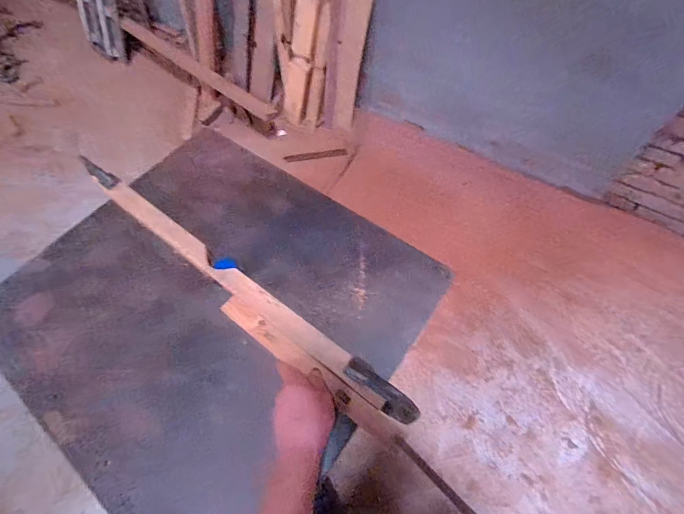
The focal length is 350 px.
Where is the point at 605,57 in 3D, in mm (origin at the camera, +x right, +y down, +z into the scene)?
(873, -660, 1154)

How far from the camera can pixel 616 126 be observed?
1298 millimetres

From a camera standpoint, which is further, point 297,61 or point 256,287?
point 297,61

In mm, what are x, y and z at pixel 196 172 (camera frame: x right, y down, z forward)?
(-297, -171, 710)

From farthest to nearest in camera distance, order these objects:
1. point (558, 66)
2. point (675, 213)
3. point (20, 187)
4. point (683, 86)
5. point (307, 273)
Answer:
point (20, 187) > point (675, 213) > point (558, 66) > point (683, 86) > point (307, 273)

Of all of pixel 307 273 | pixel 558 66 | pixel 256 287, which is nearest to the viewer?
pixel 256 287

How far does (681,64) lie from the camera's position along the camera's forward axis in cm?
104.6

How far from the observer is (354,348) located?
548 mm

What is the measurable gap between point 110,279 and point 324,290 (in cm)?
38.6

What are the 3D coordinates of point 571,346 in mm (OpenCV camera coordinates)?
(846, 331, 1288)

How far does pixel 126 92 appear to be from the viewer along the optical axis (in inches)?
82.93

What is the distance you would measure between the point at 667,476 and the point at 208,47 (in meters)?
2.55

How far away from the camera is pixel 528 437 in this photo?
3.851 ft

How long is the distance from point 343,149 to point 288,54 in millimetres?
497

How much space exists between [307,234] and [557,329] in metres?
1.15

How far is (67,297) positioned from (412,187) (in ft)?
4.93

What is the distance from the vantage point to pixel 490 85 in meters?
1.47

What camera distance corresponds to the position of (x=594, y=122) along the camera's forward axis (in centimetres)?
133.3

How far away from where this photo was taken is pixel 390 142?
1.75 meters

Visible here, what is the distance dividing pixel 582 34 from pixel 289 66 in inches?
45.99

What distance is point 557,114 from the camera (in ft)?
4.57

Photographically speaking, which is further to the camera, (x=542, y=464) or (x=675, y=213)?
(x=675, y=213)
